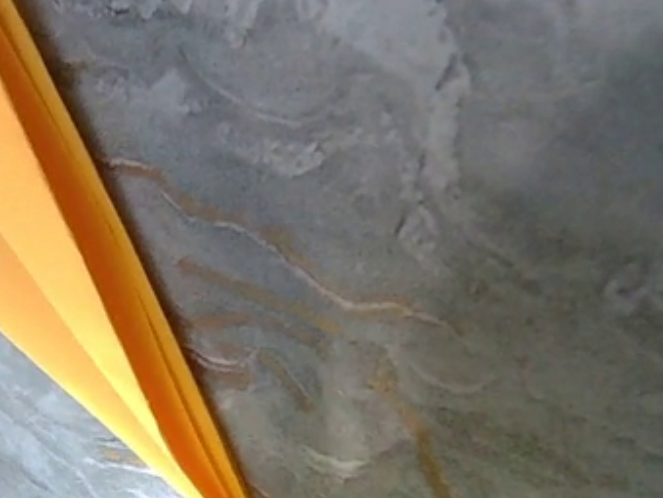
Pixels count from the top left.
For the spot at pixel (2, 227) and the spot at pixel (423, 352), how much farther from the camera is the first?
It's 3 cm deeper.
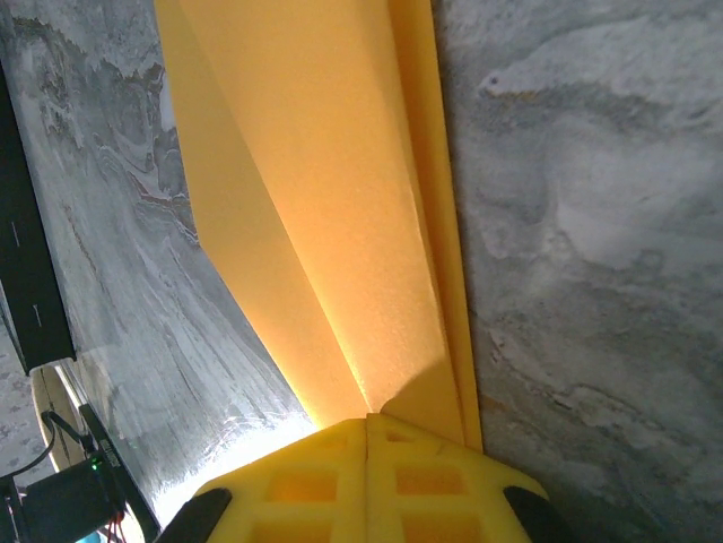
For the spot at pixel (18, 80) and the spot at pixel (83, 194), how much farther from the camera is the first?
It's 7 cm deeper.
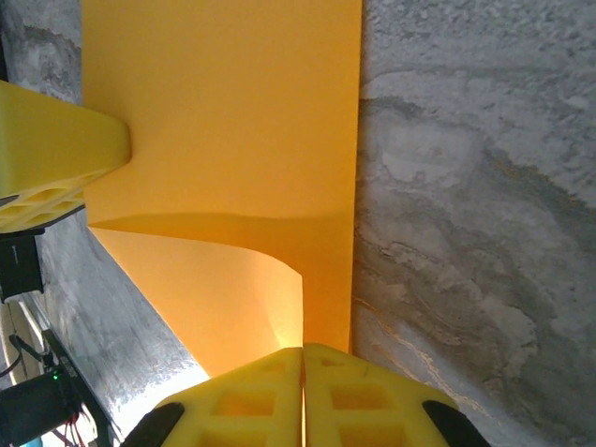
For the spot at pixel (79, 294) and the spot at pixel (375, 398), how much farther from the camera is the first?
It's 27 cm deeper.
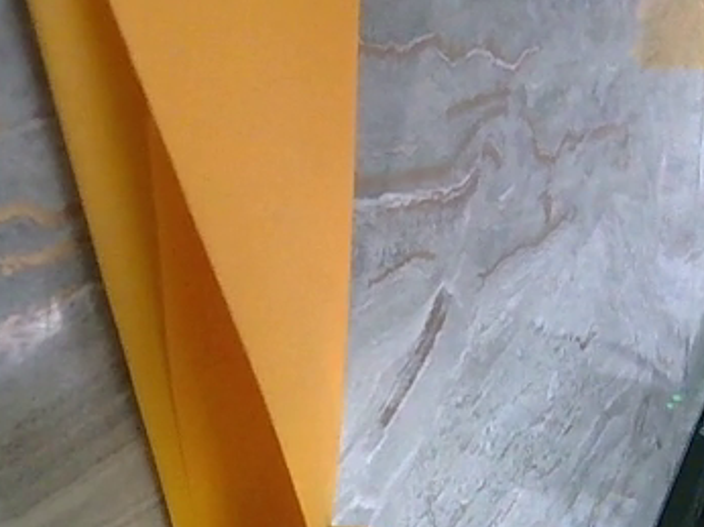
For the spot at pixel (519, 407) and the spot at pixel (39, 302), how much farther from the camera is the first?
It's 10 cm deeper.
